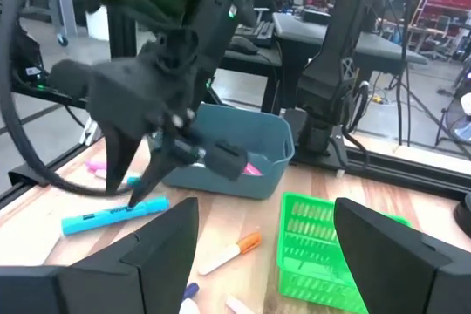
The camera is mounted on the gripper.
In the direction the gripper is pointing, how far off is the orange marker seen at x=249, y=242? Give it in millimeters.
177
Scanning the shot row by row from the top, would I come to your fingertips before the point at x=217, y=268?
yes
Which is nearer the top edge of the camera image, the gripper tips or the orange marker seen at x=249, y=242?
the gripper tips
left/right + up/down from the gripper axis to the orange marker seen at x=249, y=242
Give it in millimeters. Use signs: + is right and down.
[1, 152]
